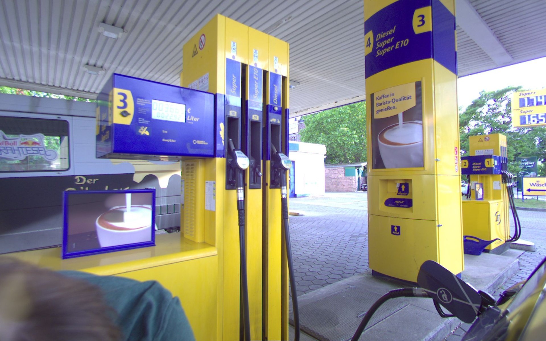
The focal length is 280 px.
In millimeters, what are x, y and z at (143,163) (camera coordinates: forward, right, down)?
(5028, -2241, -70)

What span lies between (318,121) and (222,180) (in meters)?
22.1

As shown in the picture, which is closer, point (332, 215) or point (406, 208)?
point (332, 215)

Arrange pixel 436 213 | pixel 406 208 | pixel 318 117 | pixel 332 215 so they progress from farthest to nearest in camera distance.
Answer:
pixel 318 117
pixel 406 208
pixel 436 213
pixel 332 215

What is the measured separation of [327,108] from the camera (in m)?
13.0

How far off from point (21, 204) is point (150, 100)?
419 centimetres

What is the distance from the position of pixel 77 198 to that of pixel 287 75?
4241mm

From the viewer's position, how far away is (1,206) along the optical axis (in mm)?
3858

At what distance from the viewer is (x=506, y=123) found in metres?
26.7

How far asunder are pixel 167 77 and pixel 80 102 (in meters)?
4.33

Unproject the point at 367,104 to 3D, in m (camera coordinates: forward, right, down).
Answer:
(3.88, 1.35, -0.83)

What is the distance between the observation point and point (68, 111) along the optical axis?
14.7 ft

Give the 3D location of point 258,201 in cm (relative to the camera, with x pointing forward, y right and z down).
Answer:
(1043, -41, 123)

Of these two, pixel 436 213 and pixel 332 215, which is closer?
pixel 332 215

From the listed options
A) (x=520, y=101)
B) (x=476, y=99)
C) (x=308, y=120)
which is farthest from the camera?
(x=308, y=120)

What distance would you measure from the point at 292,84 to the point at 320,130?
127 feet

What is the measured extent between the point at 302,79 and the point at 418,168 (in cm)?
223

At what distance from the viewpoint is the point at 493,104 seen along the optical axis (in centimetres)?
2434

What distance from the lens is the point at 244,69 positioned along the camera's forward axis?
57.3 inches

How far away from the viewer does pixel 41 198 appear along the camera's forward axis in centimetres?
410

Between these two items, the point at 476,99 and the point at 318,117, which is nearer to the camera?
the point at 476,99

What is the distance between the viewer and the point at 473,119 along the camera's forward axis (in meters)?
27.7

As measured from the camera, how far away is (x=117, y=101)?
130 centimetres
